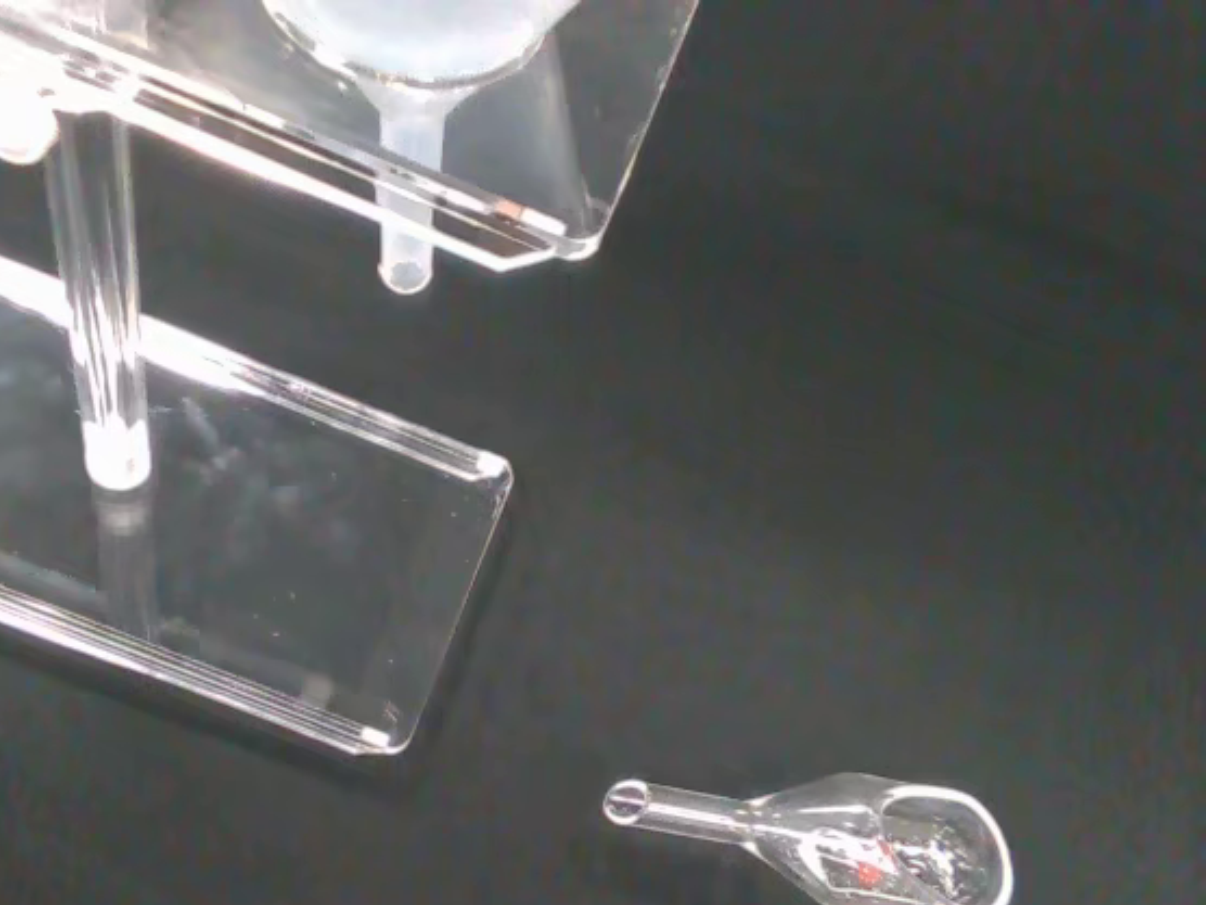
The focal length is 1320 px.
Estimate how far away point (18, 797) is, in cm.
31.7
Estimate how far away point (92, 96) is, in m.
0.197
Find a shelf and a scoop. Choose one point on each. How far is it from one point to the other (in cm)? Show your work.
Shelf: at (545, 185), depth: about 19.2 cm
Scoop: at (860, 849), depth: about 34.3 cm
Difference across the image: about 15.8 cm
Depth difference = 34.3 - 19.2 = 15.1 cm
Straight-line distance = sqrt(difference across the image^2 + depth difference^2) = sqrt(15.8^2 + 15.1^2) = 21.9 cm
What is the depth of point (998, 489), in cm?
42.7
